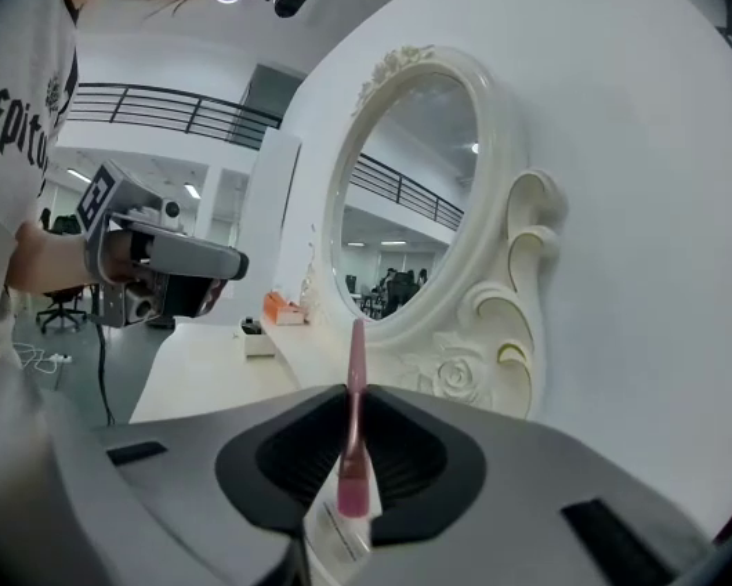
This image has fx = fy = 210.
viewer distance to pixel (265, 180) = 115.0 cm
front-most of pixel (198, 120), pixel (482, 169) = Pixel (482, 169)
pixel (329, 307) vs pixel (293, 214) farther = Pixel (293, 214)
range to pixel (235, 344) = 56.6 cm
